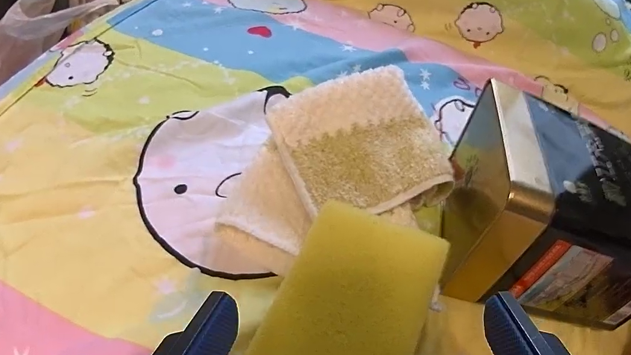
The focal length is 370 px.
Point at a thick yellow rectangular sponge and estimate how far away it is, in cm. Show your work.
Location: (348, 313)
Edge pixels: (279, 285), (419, 340)
Apparent size = √((419 - 279)² + (340 - 285)²) = 150 px
Real size ≈ 6.1 cm
Depth = focal length × real size / apparent size = 370 × 6.1 / 150 = 15.0 cm
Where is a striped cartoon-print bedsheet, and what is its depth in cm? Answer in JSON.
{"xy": [64, 205], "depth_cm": 16.0}
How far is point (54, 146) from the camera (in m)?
0.178
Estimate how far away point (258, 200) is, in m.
0.192
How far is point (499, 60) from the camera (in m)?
0.504
